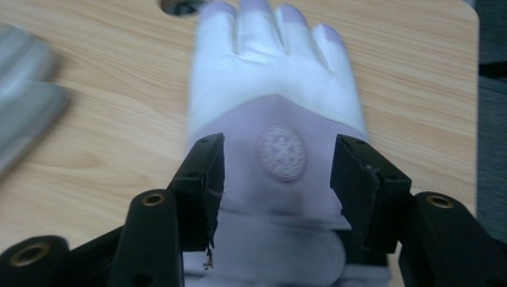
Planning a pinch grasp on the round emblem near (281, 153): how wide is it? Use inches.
0.9 in
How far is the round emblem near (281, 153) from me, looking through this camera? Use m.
0.111 m, roughly.
